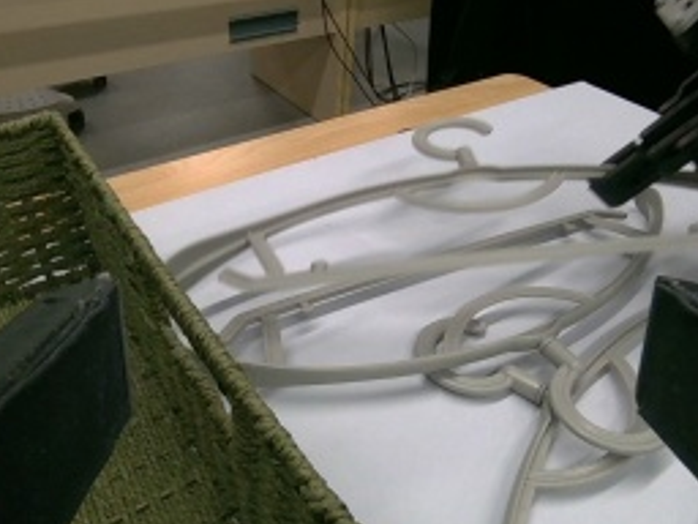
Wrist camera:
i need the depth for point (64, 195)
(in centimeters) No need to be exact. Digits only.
36
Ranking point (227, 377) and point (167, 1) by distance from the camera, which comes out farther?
point (167, 1)
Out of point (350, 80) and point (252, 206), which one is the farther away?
point (350, 80)
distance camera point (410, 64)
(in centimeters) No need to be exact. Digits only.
209
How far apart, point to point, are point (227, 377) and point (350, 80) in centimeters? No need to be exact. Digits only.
173
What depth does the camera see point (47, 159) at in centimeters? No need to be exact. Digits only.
34
